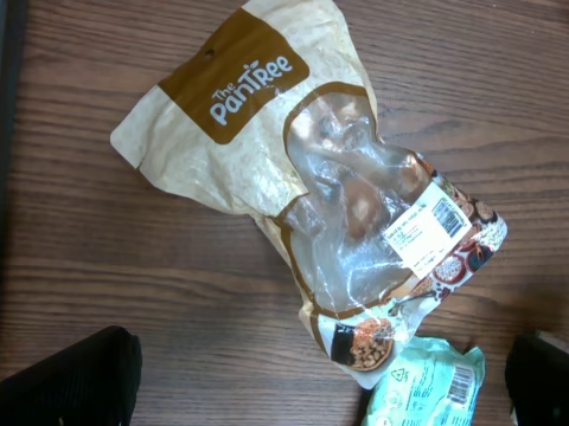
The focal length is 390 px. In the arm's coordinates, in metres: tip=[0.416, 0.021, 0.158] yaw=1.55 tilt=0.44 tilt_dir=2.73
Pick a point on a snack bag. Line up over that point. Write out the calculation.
Snack bag: at (249, 136)
Where the gripper would land: (274, 252)
Gap right in the picture ≈ -0.016 m
Gap up in the picture ≈ 0.068 m
Picture right, in the arm's axes = (cos(yaw), sin(yaw)) = (cos(1.55), sin(1.55)) = (0.021, 1.000)
Picture up, in the arm's axes = (-sin(yaw), cos(yaw)) = (-1.000, 0.021)
Move = gap right * picture right + gap up * picture up = -0.016 * (0.021, 1.000) + 0.068 * (-1.000, 0.021) = (-0.068, -0.015) m
Goal = tip + move = (0.416, 0.021) + (-0.068, -0.015) = (0.348, 0.006) m
Length of the move = sqrt((-0.068)^2 + (-0.015)^2) = 0.070 m
Lined up before the move (within 0.02 m)? 0.070 >= 0.02, so no
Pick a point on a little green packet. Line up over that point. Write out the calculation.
Little green packet: at (428, 386)
Where the gripper would land: (274, 252)
Gap right in the picture ≈ 0.102 m
Gap up in the picture ≈ -0.090 m
Picture right, in the arm's axes = (cos(yaw), sin(yaw)) = (cos(1.55), sin(1.55)) = (0.021, 1.000)
Picture up, in the arm's axes = (-sin(yaw), cos(yaw)) = (-1.000, 0.021)
Move = gap right * picture right + gap up * picture up = 0.102 * (0.021, 1.000) + (-0.090) * (-1.000, 0.021) = (0.092, 0.100) m
Goal = tip + move = (0.416, 0.021) + (0.092, 0.100) = (0.508, 0.121) m
Length of the move = sqrt(0.092^2 + 0.100^2) = 0.136 m
Lined up before the move (within 0.02 m)? 0.136 >= 0.02, so no
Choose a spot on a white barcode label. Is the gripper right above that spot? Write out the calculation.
White barcode label: at (422, 236)
Where the gripper would land: (274, 252)
Gap right in the picture ≈ 0.086 m
Gap up in the picture ≈ 0.014 m
Picture right, in the arm's axes = (cos(yaw), sin(yaw)) = (cos(1.55), sin(1.55)) = (0.021, 1.000)
Picture up, in the arm's axes = (-sin(yaw), cos(yaw)) = (-1.000, 0.021)
Move = gap right * picture right + gap up * picture up = 0.086 * (0.021, 1.000) + 0.014 * (-1.000, 0.021) = (-0.012, 0.086) m
Goal = tip + move = (0.416, 0.021) + (-0.012, 0.086) = (0.404, 0.107) m
Length of the move = sqrt((-0.012)^2 + 0.086^2) = 0.087 m
Lined up (within 0.02 m)? 0.087 >= 0.02, so no
